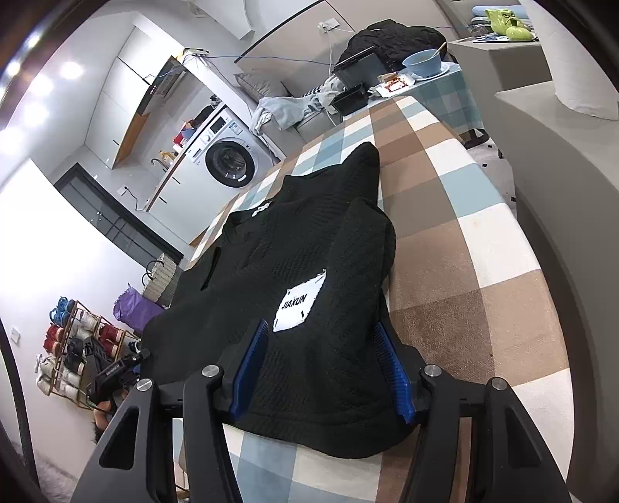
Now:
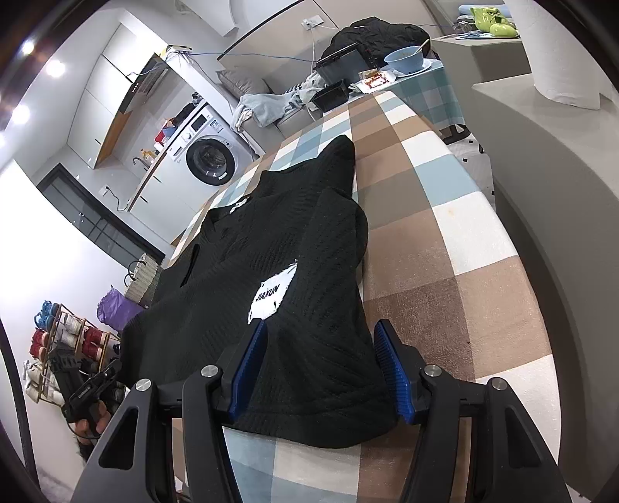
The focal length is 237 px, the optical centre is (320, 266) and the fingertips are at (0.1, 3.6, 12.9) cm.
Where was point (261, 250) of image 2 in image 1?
[286, 257]
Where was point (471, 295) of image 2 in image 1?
[494, 308]
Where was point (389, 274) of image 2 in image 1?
[415, 285]
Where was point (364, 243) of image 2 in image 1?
[392, 255]
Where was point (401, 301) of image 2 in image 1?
[427, 313]
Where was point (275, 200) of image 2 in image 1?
[299, 206]
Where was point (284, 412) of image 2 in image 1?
[307, 421]
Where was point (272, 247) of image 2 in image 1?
[298, 255]
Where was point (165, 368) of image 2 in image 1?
[184, 370]
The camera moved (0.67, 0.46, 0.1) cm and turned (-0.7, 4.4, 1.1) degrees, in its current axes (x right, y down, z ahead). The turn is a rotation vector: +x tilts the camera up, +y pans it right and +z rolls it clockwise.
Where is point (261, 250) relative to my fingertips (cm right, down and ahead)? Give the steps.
Same point in image 1: (286, 257)
Lens distortion: small
Corrected for the turn = (286, 257) rotated by (0.7, -4.4, -1.1) degrees = (267, 255)
Disparity in x = 267 - 261 = 6 px, too small to triangulate
Depth by eye ≈ 24.0 cm
Right of the camera = (x - centre x) × depth / focal length = (261 - 320) × 24.0 / 237 = -6.0 cm
Down from the camera = (y - centre y) × depth / focal length = (250 - 266) × 24.0 / 237 = -1.6 cm
Offset = (right, down, depth) - fingertips = (-6.0, -1.6, 24.0) - (0.1, 3.6, 12.9) = (-6.1, -5.2, 11.1) cm
Between the fingers? no
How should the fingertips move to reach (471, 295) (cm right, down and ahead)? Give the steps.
Same point in image 1: (494, 308)
Lens distortion: too large to triangulate
Depth by eye ≈ 11.6 cm
Right of the camera ≈ 8.7 cm
Down from the camera ≈ 1.7 cm
Offset = (right, down, depth) - fingertips = (8.7, 1.7, 11.6) - (0.1, 3.6, 12.9) = (8.6, -1.9, -1.3) cm
Between the fingers? no
